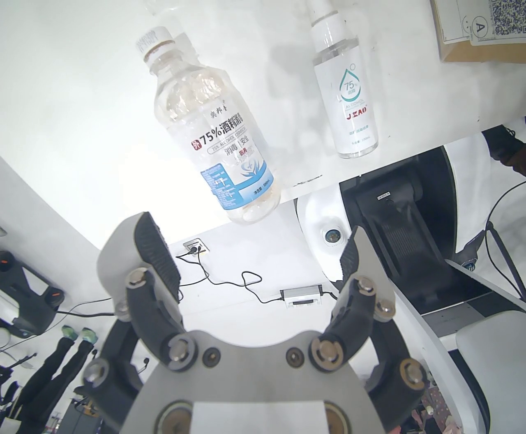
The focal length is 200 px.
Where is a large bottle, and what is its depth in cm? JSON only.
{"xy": [213, 140], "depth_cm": 16.1}
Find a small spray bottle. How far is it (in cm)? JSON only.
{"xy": [349, 95], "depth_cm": 15.9}
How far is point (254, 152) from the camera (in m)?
0.183
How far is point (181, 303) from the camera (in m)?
1.493
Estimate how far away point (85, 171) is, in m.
0.247
